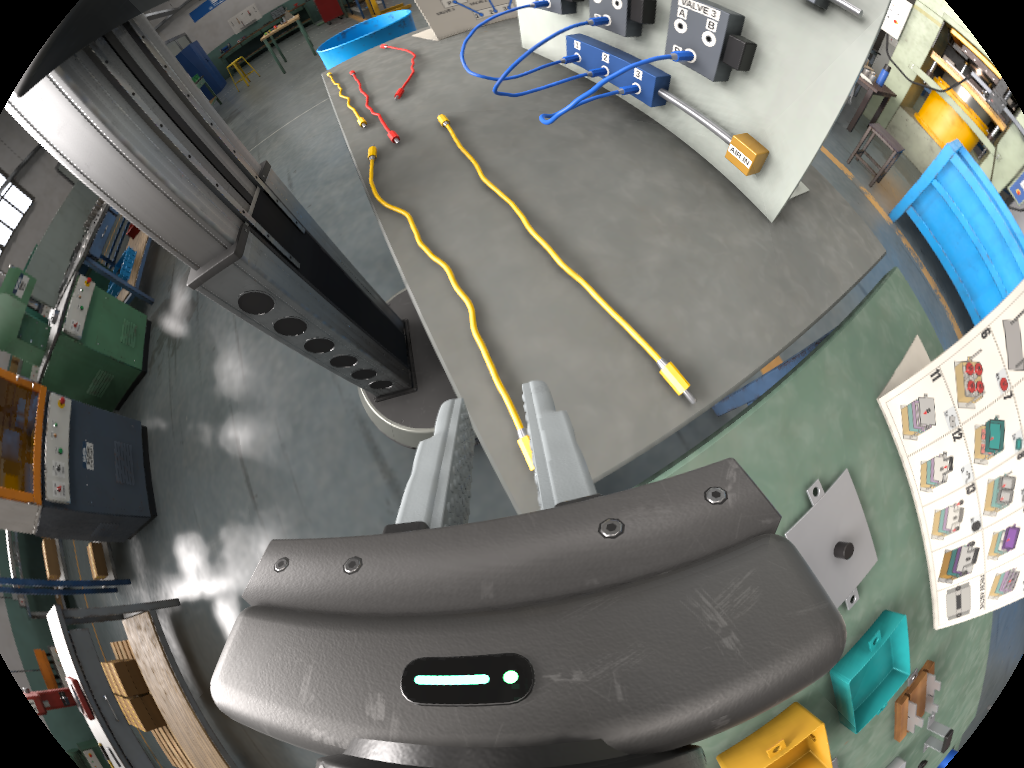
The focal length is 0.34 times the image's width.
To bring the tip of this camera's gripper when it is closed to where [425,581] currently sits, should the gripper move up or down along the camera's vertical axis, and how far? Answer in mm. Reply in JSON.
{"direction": "down", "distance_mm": 23}

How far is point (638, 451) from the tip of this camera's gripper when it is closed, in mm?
182

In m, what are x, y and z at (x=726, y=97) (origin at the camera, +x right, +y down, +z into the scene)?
(0.264, -0.353, 0.267)

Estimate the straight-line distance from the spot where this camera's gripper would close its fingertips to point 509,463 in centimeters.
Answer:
15.5

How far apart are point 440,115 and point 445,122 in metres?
0.03

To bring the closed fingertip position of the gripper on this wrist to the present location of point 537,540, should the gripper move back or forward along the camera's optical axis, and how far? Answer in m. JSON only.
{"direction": "back", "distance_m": 0.095}

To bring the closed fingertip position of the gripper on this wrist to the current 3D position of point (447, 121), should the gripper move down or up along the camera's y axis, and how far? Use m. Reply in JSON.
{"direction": "up", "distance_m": 0.428}

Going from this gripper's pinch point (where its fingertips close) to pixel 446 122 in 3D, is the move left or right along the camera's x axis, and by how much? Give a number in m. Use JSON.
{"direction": "left", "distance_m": 0.097}

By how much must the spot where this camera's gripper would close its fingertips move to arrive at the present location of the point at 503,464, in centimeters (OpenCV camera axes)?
(-0.1, 5.8, 14.4)

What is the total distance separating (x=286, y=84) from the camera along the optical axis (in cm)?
272.4

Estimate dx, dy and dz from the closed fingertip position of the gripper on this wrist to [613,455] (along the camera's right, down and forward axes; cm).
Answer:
(9.3, 5.0, 13.4)

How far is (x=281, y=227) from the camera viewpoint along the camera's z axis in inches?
16.89

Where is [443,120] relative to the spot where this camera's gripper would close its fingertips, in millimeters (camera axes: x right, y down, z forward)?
(-102, -430, 284)

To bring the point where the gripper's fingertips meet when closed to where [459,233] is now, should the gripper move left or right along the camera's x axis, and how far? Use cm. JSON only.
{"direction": "left", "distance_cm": 5.4}

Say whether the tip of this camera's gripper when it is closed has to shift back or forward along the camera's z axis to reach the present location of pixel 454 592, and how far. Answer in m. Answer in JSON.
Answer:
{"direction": "back", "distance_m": 0.102}

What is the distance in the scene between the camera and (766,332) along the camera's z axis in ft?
0.98

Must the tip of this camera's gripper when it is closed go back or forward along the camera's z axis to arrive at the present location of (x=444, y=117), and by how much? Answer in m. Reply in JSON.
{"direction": "forward", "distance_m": 0.287}

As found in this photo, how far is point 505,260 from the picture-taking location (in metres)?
0.35
